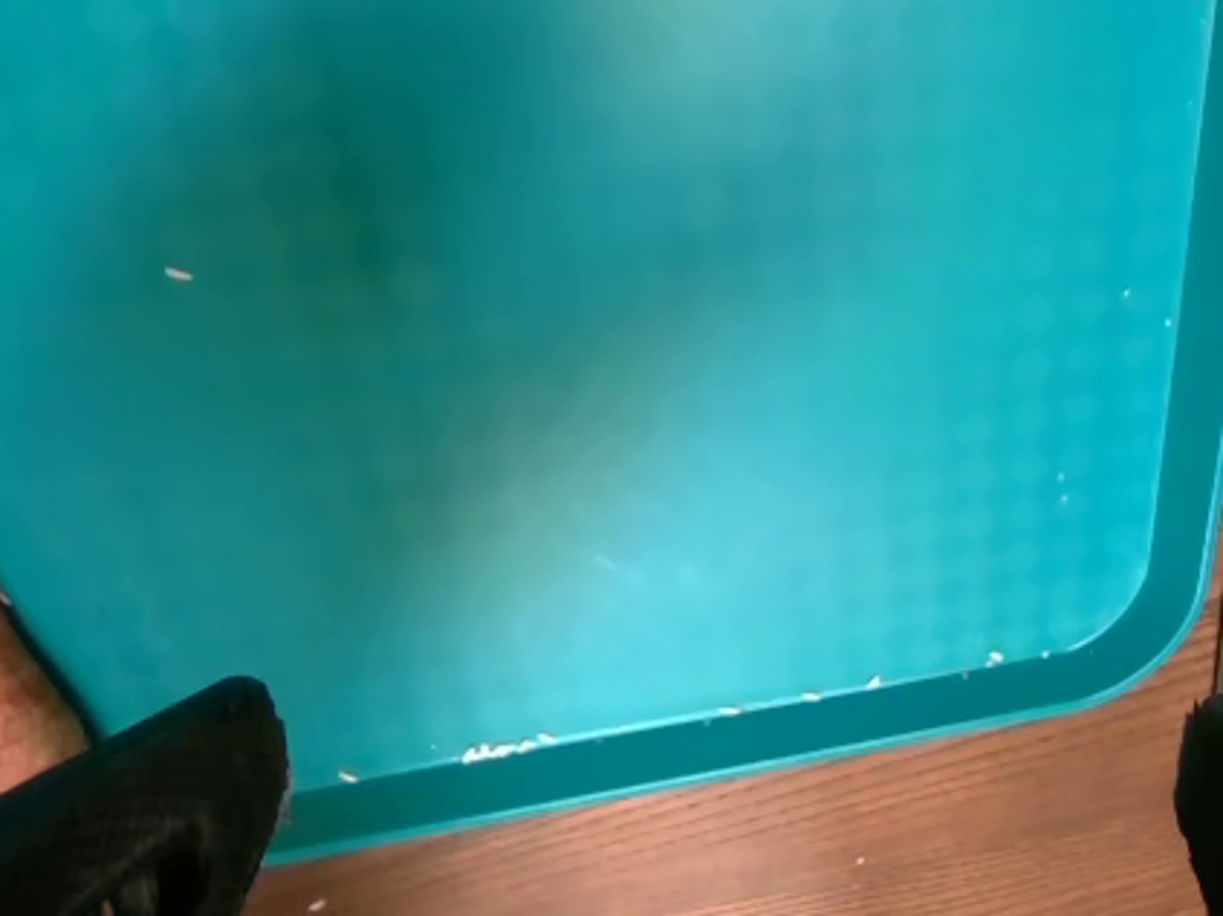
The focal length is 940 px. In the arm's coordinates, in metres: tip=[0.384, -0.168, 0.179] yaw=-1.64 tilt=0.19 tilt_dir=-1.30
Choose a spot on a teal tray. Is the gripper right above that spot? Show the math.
Teal tray: at (675, 310)
Spot straight below the gripper: (617, 272)
Offset right in the image ≈ 0.016 m
Offset up in the image ≈ -0.012 m
Image right, in the arm's axes = (cos(yaw), sin(yaw)) = (cos(-1.64), sin(-1.64)) = (-0.069, -0.998)
Image up, in the arm's axes = (-sin(yaw), cos(yaw)) = (0.998, -0.069)
Move = offset right × image right + offset up × image up = 0.016 × (-0.069, -0.998) + (-0.012) × (0.998, -0.069) = (-0.013, -0.015) m
New position = tip + move = (0.384, -0.168) + (-0.013, -0.015) = (0.371, -0.183) m
Distance to move = √((-0.013)² + (-0.015)²) = 0.01985 m
Lined up (within 0.02 m)? 0.01985 < 0.02, so yes
